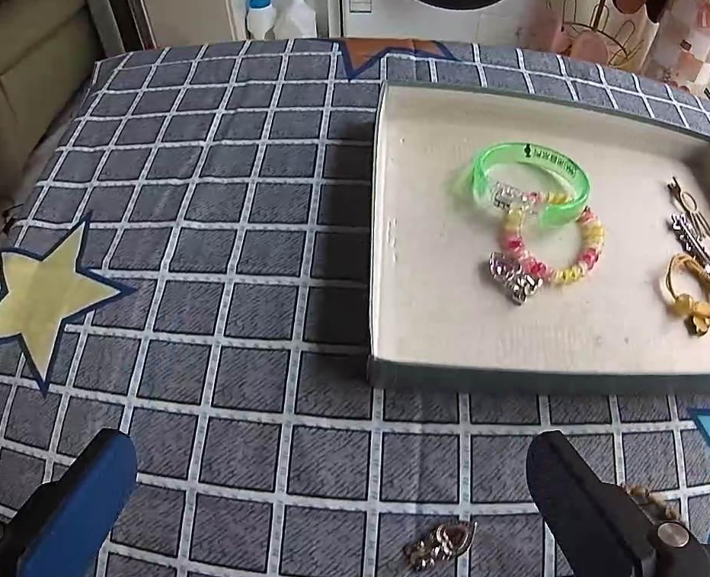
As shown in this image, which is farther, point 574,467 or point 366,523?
point 366,523

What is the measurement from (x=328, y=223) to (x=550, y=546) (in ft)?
0.708

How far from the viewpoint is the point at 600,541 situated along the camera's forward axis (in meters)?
0.070

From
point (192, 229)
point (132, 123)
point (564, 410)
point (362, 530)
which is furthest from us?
point (132, 123)

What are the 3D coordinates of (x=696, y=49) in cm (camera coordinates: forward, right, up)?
(74.6, 77.4, 53.5)

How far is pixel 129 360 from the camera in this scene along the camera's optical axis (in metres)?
0.233

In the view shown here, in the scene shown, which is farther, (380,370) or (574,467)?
(380,370)

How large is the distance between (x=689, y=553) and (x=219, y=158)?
33.0 cm

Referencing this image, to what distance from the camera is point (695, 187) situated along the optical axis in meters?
0.304

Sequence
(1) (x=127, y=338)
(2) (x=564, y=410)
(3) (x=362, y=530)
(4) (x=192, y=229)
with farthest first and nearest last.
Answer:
(4) (x=192, y=229) > (1) (x=127, y=338) > (2) (x=564, y=410) > (3) (x=362, y=530)

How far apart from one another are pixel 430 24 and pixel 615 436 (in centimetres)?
136.7

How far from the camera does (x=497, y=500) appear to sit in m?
0.196

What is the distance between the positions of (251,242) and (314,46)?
225 mm

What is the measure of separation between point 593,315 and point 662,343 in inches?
1.97

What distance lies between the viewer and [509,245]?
0.261 meters

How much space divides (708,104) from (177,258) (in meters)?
0.535

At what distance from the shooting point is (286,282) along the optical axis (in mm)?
259

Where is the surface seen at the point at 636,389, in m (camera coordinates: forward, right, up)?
(0.209, 0.147, -0.051)

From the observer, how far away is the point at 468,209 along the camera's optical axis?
0.929 ft

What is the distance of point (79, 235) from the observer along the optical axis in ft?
0.919

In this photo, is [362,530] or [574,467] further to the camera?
[362,530]

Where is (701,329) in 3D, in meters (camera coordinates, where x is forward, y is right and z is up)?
(0.232, 0.214, -0.024)

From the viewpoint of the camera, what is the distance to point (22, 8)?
28.28 inches
